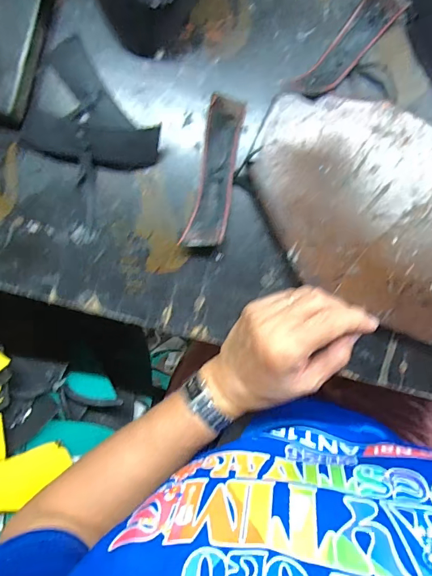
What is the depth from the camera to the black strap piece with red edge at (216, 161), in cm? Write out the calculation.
Opposite edges: (232, 98), (198, 248)
Actual size parallel to the image plane ~ 13.2 cm
Size in the image = sqrt((232 - 198)**2 + (248 - 98)**2) = 154 px
Focal length ~ 380 px
Distance from the camera = focal length * actual size / size in the image = 380 * 13.2 / 154 = 32.6 cm
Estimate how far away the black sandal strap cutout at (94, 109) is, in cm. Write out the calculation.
Opposite edges: (29, 108), (158, 156)
Actual size parallel to the image plane ~ 12.0 cm
Size in the image = sqrt((158 - 29)**2 + (156 - 108)**2) = 138 px
Distance from the camera = focal length * actual size / size in the image = 380 * 12.0 / 138 = 33.0 cm
